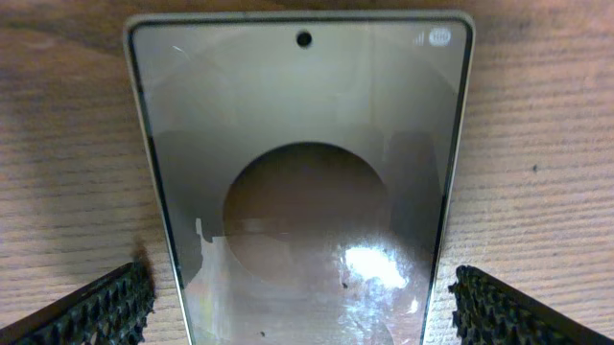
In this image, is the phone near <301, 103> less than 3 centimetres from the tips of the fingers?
no

